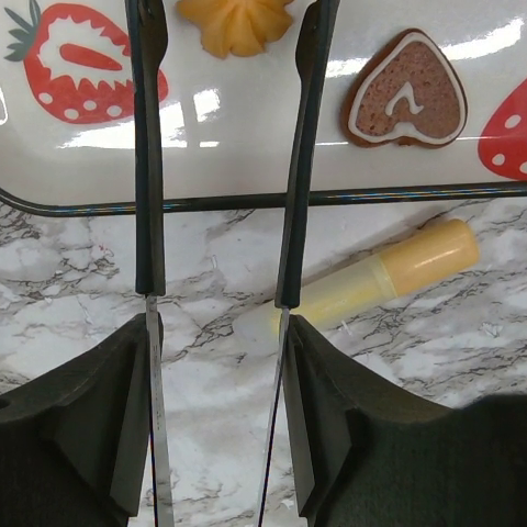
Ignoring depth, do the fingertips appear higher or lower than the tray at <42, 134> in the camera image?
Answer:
In the camera image, the fingertips appear lower than the tray at <42, 134>.
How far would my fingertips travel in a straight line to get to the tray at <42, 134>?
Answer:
11.9 cm away.
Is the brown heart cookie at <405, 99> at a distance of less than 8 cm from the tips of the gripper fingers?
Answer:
No.
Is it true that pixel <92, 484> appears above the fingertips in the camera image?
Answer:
No.
